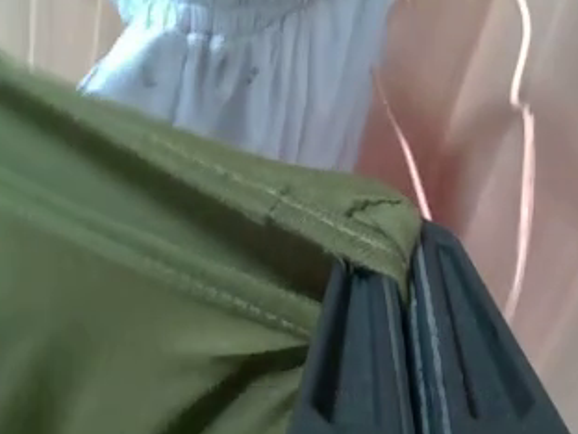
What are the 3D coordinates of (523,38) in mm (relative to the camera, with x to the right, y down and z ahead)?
(209, -159, 532)

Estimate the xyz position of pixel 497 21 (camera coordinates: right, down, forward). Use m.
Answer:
(0.188, -0.176, 0.540)

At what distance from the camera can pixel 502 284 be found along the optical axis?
0.600m

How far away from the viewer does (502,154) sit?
56.5 centimetres

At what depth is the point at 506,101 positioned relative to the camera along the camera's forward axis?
553 millimetres

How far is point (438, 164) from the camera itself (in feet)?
1.977

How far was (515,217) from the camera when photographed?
0.571 m

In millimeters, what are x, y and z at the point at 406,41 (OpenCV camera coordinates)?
(114, -168, 587)

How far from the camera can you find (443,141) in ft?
1.942

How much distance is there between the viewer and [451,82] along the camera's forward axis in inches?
22.62

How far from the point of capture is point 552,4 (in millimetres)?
513

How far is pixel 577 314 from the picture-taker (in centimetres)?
56.3
